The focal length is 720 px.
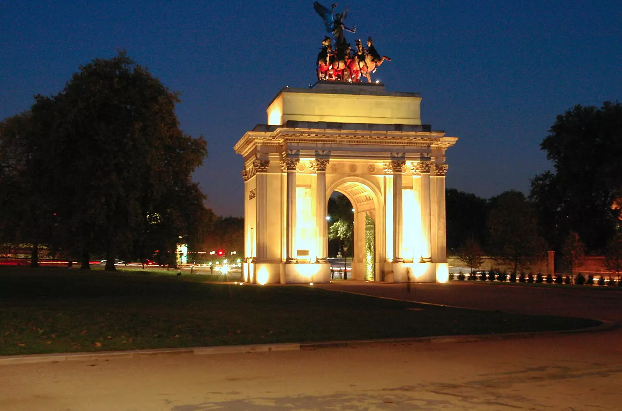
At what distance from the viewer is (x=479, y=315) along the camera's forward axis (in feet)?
73.9

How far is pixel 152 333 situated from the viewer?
54.9 ft

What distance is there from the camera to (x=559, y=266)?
6931cm

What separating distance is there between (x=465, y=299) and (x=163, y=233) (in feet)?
84.2

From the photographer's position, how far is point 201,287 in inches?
1404

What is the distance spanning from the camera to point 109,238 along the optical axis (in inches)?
1797

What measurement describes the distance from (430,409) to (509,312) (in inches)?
623

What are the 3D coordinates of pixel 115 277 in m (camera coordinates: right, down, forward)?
(-11.39, 4.21, 41.62)

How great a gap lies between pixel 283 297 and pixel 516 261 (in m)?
37.4

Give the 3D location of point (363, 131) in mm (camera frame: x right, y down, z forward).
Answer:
(3379, -4773, 46219)

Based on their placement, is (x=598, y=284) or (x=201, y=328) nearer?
(x=201, y=328)

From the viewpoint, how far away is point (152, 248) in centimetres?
4988

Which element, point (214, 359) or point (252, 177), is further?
point (252, 177)

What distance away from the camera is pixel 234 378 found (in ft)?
38.9

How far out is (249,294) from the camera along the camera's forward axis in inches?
1214

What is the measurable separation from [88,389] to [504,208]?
59085mm

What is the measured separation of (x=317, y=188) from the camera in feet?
152

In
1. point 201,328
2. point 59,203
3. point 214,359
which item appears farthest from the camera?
point 59,203

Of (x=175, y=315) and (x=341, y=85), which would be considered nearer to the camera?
(x=175, y=315)

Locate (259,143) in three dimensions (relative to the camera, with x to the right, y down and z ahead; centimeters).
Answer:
(-339, -403, 4669)

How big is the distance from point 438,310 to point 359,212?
96.7 feet

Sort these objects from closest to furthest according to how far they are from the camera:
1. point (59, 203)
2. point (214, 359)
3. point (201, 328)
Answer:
point (214, 359) < point (201, 328) < point (59, 203)

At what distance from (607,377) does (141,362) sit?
8333 mm
